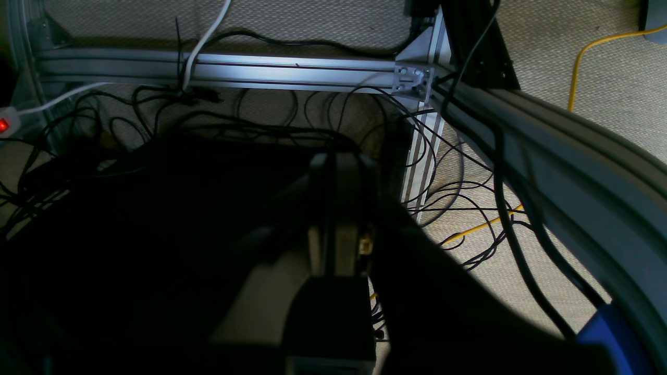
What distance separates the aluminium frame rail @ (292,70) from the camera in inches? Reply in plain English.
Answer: From the viewpoint of this photo, the aluminium frame rail @ (292,70) is 20.9 inches away.
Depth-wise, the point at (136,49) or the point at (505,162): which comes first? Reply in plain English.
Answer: Between the point at (505,162) and the point at (136,49), the nearer to the camera turns out to be the point at (505,162).
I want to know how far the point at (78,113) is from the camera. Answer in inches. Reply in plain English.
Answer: The point at (78,113) has a depth from the camera of 23.6 inches.
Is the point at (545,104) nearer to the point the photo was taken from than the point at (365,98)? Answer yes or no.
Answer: yes
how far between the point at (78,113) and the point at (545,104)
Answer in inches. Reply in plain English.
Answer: The real-world distance between the point at (78,113) and the point at (545,104) is approximately 32.8 inches.
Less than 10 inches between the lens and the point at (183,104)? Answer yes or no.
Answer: no
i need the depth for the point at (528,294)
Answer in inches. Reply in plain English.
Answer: The photo places the point at (528,294) at a depth of 37.7 inches.
